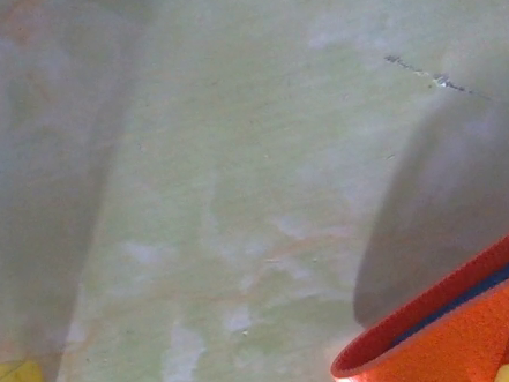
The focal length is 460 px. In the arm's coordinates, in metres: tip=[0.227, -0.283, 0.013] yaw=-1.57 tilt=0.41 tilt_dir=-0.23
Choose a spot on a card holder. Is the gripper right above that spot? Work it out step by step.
Card holder: pixel (471, 367)
Spot straight below the gripper: (267, 351)
Gap right in the image ≈ 0.039 m
Gap up in the image ≈ 0.001 m
Image right, in the arm's axes = (cos(yaw), sin(yaw)) = (cos(-1.57), sin(-1.57)) = (0.001, -1.000)
Image up, in the arm's axes = (-sin(yaw), cos(yaw)) = (1.000, 0.001)
Move = gap right · image right + gap up · image up = 0.039 · (0.001, -1.000) + 0.001 · (1.000, 0.001) = (0.001, -0.039) m
New position = tip + move = (0.227, -0.283) + (0.001, -0.039) = (0.228, -0.322) m
Length of the move = √(0.001² + (-0.039)²) = 0.039 m
Lined up (within 0.02 m)? 0.039 ≥ 0.02, so no
